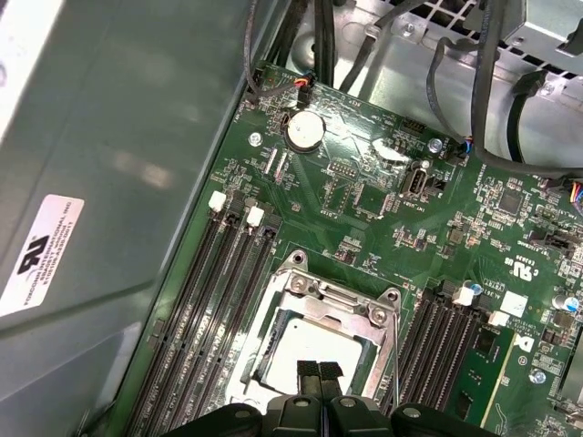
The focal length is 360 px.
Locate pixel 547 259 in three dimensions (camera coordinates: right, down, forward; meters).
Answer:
(0.146, 0.020, 0.202)

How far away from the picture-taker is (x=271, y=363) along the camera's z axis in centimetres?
18.9

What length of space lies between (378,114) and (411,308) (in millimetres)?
110

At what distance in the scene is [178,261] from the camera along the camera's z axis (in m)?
0.196

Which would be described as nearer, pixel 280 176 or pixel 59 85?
pixel 59 85

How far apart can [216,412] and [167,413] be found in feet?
0.375

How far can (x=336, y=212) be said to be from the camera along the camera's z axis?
0.654 feet

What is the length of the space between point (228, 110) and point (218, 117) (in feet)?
0.042

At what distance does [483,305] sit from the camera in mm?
181

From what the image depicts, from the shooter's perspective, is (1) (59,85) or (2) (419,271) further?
(2) (419,271)

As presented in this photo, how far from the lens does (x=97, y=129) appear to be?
3.44 inches

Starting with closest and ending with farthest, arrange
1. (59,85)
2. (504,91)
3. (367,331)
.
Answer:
(59,85), (367,331), (504,91)

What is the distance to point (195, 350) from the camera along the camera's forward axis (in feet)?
0.630

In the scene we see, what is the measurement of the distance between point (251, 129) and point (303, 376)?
130 mm

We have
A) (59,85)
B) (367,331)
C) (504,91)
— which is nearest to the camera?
(59,85)

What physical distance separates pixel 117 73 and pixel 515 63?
22.7cm

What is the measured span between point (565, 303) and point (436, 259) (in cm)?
7.1

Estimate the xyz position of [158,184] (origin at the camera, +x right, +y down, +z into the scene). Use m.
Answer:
(-0.052, -0.016, 0.142)

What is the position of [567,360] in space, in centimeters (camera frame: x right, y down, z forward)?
(15.5, 7.7, 20.0)

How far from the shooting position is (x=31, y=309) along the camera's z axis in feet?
0.299

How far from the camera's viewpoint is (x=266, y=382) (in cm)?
18.7

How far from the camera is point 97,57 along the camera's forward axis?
7.5cm

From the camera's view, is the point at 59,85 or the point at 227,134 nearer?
the point at 59,85
